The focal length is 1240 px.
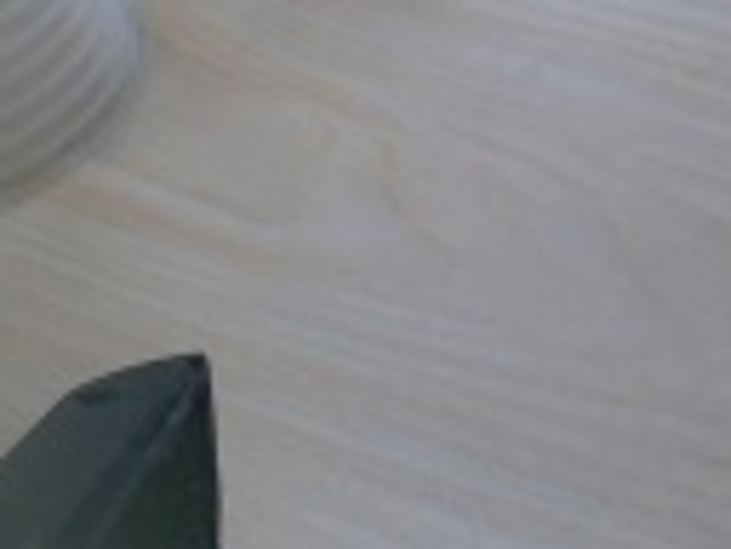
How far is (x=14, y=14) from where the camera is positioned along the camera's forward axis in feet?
0.685

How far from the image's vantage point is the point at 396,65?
0.226 m

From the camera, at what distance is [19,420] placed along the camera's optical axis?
188 mm

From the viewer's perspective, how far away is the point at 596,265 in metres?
0.185

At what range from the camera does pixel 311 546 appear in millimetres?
163

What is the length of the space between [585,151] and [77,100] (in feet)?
0.290

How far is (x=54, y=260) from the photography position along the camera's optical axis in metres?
0.209

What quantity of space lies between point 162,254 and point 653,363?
0.082m

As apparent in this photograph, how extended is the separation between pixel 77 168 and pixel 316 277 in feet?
0.177

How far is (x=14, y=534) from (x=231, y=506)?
0.315ft

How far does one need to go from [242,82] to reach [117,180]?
30 mm

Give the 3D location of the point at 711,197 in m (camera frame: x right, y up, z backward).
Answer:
(0.054, 0.012, -0.190)

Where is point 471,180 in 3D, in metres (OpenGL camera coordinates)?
(0.018, 0.015, -0.202)

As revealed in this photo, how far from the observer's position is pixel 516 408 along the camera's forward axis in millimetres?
171

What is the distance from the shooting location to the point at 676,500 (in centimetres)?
15.6

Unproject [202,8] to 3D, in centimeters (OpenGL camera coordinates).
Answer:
(-3.0, 5.1, -24.8)

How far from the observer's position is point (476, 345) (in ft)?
0.590
